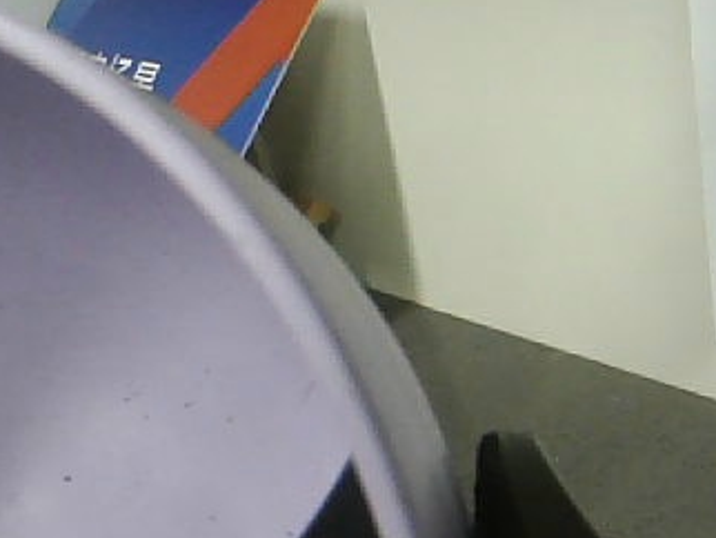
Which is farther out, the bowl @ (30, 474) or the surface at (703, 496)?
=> surface at (703, 496)
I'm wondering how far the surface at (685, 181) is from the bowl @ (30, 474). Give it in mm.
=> 674
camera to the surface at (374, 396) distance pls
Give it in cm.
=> 9.2
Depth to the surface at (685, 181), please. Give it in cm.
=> 77.8
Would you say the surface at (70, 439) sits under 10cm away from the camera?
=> nope
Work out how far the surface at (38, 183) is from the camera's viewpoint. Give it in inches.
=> 5.9
